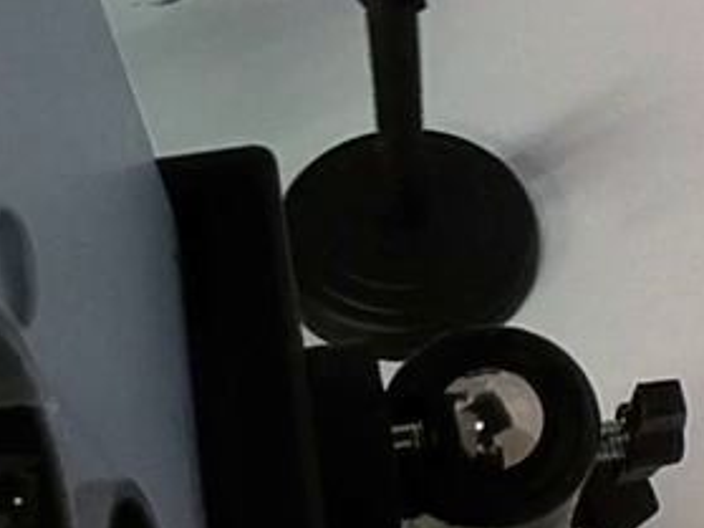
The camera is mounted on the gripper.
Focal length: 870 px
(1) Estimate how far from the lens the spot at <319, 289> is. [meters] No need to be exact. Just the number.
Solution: 0.35
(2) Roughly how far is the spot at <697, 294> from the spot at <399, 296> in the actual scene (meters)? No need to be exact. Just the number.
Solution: 0.13
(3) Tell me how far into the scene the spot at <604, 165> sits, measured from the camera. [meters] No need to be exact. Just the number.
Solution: 0.39
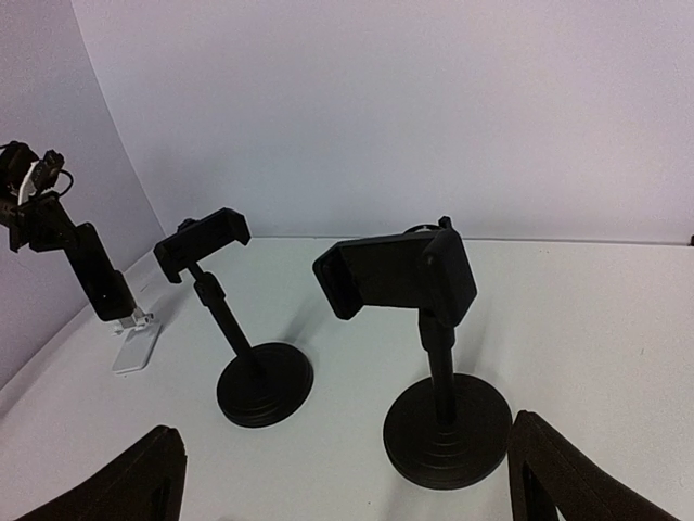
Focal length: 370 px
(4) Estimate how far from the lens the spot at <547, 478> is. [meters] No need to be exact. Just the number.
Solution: 0.07
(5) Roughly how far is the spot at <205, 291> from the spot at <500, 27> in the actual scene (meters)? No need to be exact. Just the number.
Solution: 0.45
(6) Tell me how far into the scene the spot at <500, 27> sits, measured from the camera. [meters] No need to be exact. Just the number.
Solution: 0.37
